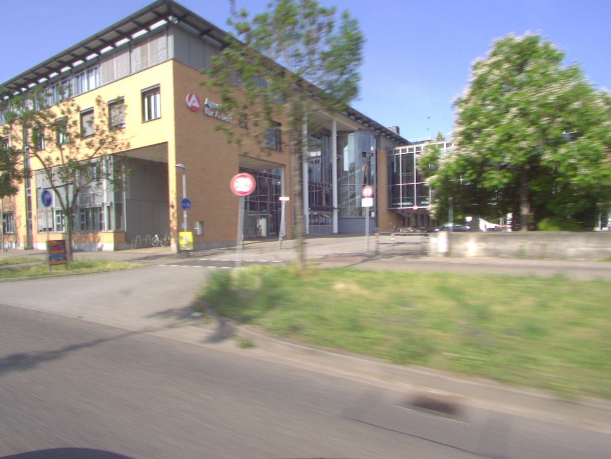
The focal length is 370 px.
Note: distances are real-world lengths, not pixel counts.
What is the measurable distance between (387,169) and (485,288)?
45.3 metres

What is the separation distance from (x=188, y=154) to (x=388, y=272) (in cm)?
1753

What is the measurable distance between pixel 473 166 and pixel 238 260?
37.1ft

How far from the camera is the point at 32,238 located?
33.0 meters

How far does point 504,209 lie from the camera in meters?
20.5

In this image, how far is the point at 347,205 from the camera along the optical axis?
48.6 m

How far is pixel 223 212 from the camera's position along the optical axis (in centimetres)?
2591

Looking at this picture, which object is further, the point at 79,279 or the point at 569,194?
the point at 569,194

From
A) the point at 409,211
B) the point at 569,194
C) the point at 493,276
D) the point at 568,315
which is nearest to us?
the point at 568,315

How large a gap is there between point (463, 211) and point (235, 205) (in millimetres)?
15059

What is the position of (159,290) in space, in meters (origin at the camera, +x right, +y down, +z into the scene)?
(-3.78, 1.53, 9.75)

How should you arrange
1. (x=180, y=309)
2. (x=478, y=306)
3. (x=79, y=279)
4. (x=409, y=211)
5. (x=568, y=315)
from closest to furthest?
(x=568, y=315) < (x=478, y=306) < (x=180, y=309) < (x=79, y=279) < (x=409, y=211)

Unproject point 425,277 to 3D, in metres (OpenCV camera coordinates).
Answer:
(2.96, 1.14, 9.20)

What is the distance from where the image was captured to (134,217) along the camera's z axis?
2779 cm

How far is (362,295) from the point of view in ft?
24.3

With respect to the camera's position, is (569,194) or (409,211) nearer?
(569,194)

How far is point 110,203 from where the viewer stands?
86.9ft

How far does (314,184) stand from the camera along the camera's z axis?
5054 cm

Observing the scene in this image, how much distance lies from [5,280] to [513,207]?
2177cm

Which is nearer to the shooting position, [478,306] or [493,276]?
[478,306]

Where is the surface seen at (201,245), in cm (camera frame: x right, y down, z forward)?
(-670, 100, 2424)

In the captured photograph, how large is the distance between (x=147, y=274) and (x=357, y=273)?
288 inches

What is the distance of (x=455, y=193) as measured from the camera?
19270 mm
